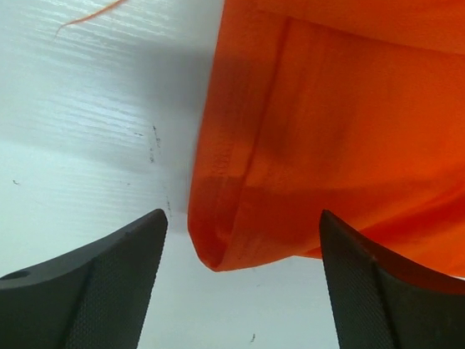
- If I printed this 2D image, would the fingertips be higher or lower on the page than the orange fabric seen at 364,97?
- Lower
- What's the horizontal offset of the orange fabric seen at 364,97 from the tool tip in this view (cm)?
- Right by 5.5 centimeters
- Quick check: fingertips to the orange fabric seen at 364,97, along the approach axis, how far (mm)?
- About 38 millimeters
